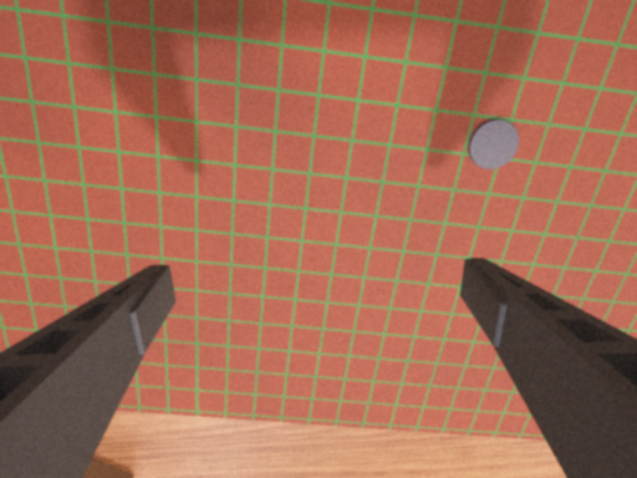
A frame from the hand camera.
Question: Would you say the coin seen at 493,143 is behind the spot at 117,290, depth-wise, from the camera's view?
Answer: yes

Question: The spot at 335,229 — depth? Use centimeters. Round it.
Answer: 18cm from the camera.

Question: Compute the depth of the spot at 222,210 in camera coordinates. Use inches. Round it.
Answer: Its depth is about 7in.

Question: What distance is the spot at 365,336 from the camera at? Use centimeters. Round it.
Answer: 21cm.

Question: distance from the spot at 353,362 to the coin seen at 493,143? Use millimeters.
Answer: Around 130mm, point to point.

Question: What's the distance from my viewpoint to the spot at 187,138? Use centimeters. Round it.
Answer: 17cm.

